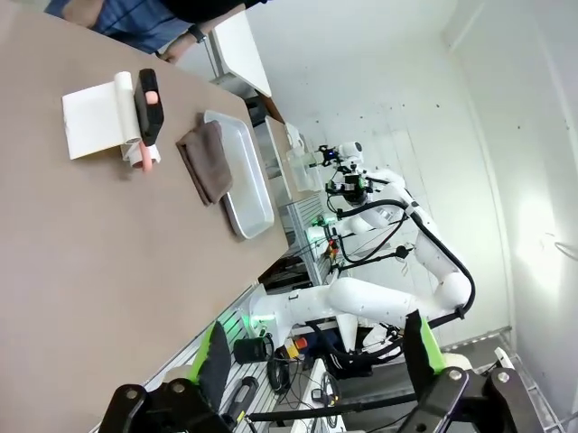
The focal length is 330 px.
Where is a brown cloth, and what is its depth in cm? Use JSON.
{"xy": [201, 151], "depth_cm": 74.4}
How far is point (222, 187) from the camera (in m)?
0.77
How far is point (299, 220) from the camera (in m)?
2.17
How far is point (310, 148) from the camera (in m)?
3.81
